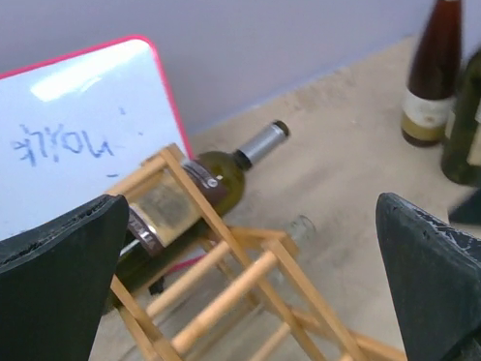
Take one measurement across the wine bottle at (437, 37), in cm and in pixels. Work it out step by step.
Actual span ≈ 5.2 cm
Endpoints: (421, 34), (461, 43)
Span in the image = sqrt((461 - 421)^2 + (43 - 34)^2) = 41 px
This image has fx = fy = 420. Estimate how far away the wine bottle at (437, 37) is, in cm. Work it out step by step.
Depth = focal length * actual span / span in the image = 420 * 5.2 / 41 = 53.3 cm
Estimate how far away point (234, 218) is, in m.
0.62
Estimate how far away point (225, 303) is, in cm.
29.3
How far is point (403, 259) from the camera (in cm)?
11.8
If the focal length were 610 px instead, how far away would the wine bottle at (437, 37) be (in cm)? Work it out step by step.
Depth = focal length * actual span / span in the image = 610 * 5.2 / 41 = 77.4 cm
